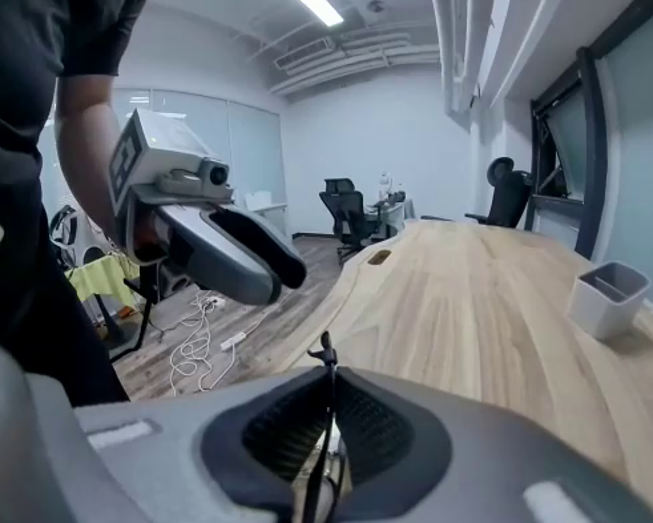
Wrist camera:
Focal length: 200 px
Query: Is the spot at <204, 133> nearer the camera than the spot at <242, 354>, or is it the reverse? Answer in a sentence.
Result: The spot at <242, 354> is in front.
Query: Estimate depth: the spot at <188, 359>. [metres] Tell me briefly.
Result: Around 1.10m.
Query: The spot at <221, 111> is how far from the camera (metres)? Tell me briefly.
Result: Roughly 2.32m from the viewpoint.
